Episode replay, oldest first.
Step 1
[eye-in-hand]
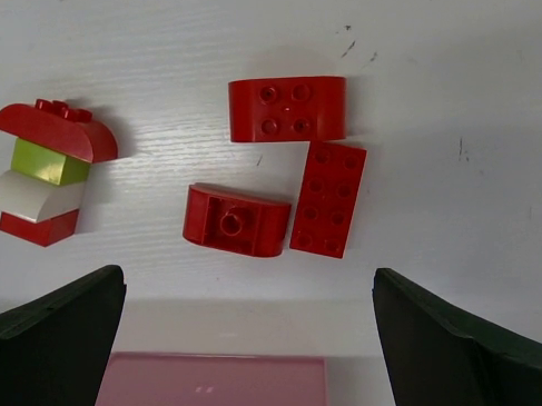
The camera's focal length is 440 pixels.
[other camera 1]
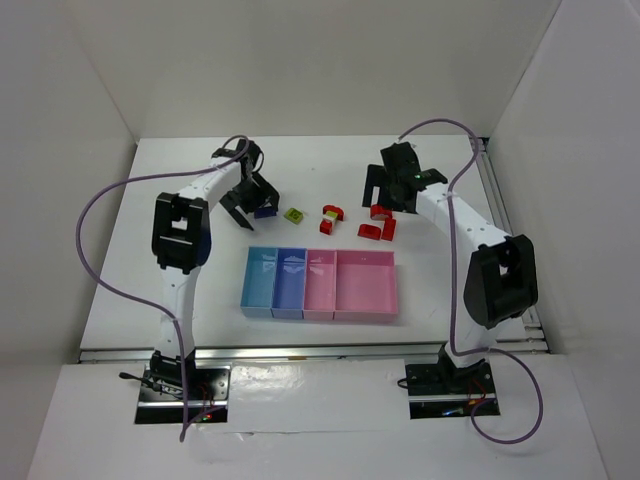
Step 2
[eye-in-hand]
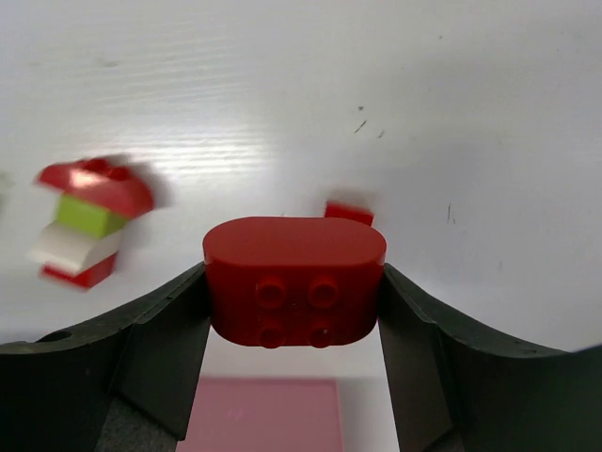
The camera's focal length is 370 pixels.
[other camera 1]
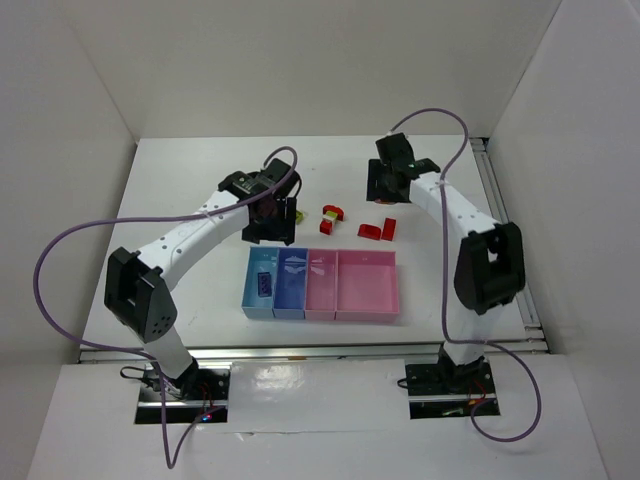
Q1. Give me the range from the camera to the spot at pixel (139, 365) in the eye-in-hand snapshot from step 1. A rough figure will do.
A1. approximately 11 inches

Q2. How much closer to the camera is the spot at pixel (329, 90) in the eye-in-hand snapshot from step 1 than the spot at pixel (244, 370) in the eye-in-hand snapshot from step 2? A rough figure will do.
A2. 3 inches

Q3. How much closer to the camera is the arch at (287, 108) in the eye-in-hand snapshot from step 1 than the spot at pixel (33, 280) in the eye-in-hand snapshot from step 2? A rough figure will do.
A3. 2 inches

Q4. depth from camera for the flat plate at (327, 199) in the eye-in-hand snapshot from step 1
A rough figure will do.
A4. approximately 10 inches

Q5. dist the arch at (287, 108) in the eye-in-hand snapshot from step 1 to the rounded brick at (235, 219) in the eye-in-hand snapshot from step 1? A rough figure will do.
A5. approximately 3 inches

